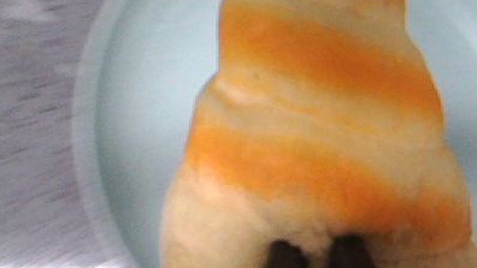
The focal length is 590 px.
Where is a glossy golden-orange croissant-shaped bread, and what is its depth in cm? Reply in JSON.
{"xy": [314, 143], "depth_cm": 11.2}
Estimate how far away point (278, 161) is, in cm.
10.9
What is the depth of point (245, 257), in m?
0.110
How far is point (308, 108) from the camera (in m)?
0.115
